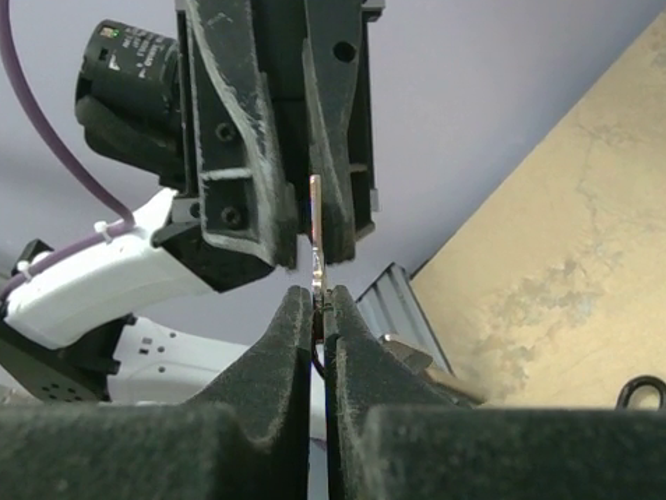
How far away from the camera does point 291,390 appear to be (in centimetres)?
8.4

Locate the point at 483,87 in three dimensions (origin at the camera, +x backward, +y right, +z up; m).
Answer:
(-0.729, 0.182, 0.197)

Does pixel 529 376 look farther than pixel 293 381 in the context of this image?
Yes

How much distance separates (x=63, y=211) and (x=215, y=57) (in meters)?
0.608

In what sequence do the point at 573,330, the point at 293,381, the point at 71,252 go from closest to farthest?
the point at 293,381 < the point at 71,252 < the point at 573,330

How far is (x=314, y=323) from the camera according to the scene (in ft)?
0.396

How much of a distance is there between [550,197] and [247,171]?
541 mm

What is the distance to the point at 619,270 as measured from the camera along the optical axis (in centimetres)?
55.5

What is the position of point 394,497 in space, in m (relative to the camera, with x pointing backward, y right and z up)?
(-0.034, 0.003, -0.014)

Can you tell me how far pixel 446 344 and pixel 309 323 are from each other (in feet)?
1.958

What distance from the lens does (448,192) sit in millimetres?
801

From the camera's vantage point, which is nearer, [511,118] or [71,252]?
[71,252]

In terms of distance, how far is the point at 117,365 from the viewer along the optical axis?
49.6cm

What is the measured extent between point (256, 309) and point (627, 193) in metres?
0.489

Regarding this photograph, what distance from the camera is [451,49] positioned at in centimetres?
69.9

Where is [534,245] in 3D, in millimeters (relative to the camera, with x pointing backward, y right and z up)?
(-660, 218, 6)

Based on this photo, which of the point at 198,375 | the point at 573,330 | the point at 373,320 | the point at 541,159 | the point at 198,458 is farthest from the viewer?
the point at 373,320

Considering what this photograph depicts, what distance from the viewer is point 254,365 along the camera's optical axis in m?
0.094

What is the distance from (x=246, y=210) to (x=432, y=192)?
23.95 inches

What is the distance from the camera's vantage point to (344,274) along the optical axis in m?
0.858

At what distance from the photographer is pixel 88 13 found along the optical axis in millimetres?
613

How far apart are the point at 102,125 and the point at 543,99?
595 millimetres
